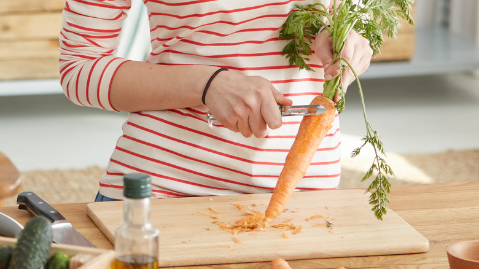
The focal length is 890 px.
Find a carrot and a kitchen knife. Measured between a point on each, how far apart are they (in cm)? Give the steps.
Carrot: at (301, 155), depth ≈ 131.9 cm
Kitchen knife: at (54, 217), depth ≈ 122.8 cm
Offset across the image ≈ 35.5 cm
Depth offset = 131.9 − 122.8 = 9.1 cm
Total distance = √(offset across the image² + depth offset²) = √(35.5² + 9.1²) = 36.6 cm
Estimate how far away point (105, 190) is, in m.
1.39
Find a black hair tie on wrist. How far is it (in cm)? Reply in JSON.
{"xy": [210, 82], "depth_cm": 128.6}
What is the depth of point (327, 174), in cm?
141.7
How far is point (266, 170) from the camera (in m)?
1.38
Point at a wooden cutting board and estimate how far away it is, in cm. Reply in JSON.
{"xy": [269, 243], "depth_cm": 118.9}
